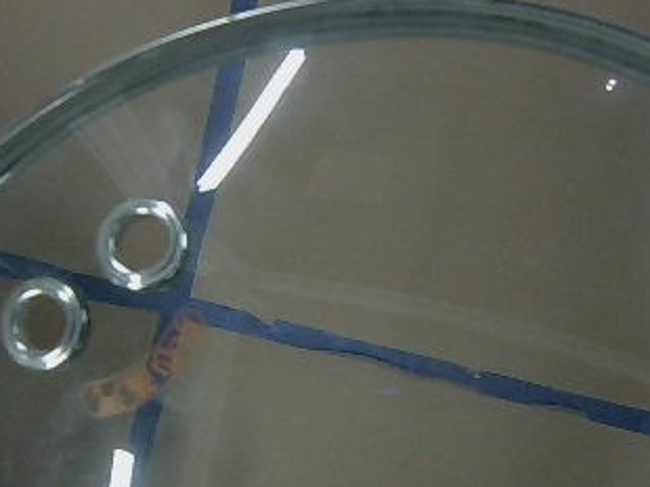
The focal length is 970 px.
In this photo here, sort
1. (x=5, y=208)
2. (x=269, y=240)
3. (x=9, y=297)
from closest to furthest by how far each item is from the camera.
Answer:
(x=5, y=208)
(x=9, y=297)
(x=269, y=240)

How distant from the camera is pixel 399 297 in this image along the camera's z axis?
1.325 feet

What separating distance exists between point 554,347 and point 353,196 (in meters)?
0.11

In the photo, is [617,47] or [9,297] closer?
[617,47]

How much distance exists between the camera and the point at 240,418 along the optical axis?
0.40m

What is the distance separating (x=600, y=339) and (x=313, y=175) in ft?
0.46

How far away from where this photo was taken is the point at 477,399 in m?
0.41

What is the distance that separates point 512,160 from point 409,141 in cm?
4.3

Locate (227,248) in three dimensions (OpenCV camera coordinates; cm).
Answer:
(-3.8, 0.2, 38.4)

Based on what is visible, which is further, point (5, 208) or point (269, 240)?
point (269, 240)

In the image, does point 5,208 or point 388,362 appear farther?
point 388,362

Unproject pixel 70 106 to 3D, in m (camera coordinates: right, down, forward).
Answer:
(-0.050, -0.027, 0.194)

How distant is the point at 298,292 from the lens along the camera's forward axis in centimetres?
40.1

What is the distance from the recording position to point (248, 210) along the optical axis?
1.251 feet

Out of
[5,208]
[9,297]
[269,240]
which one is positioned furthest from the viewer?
[269,240]

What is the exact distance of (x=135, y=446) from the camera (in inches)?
14.92

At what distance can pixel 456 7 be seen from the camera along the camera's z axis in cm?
19.9

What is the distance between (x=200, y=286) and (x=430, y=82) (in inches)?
4.82

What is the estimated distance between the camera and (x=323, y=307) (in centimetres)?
40.3

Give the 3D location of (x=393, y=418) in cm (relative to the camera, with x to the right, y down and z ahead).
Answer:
(2.9, 7.4, 40.9)

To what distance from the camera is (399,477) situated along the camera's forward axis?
16.18 inches

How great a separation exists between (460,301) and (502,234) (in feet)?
0.11
